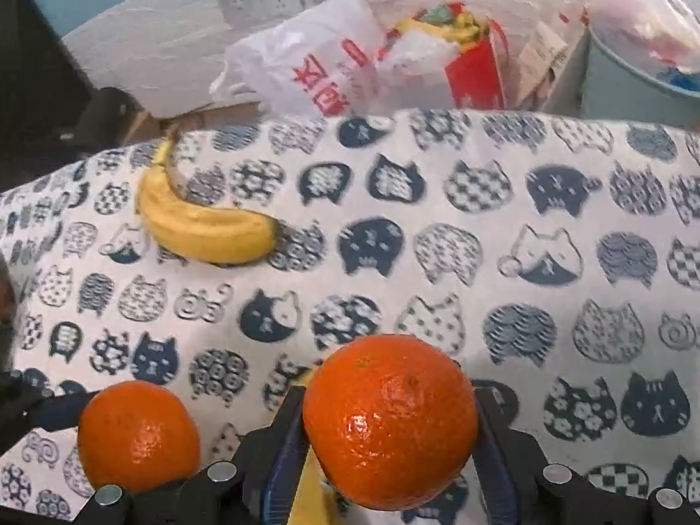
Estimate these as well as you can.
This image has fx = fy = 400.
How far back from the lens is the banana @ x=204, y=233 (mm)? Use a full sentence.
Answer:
The estimated depth of the banana @ x=204, y=233 from the camera is 221 millimeters.
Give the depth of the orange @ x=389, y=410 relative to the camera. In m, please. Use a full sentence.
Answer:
The distance between the lens and the orange @ x=389, y=410 is 0.088 meters.
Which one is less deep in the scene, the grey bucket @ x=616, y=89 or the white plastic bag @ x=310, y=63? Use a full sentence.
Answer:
In this photo, of the grey bucket @ x=616, y=89 and the white plastic bag @ x=310, y=63, the one closer to the camera is the grey bucket.
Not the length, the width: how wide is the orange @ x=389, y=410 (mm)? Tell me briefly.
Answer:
The width of the orange @ x=389, y=410 is 43 millimeters.
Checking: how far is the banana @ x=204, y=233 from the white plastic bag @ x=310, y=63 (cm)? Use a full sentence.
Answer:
The real-world distance between the banana @ x=204, y=233 and the white plastic bag @ x=310, y=63 is approximately 49.2 centimeters.
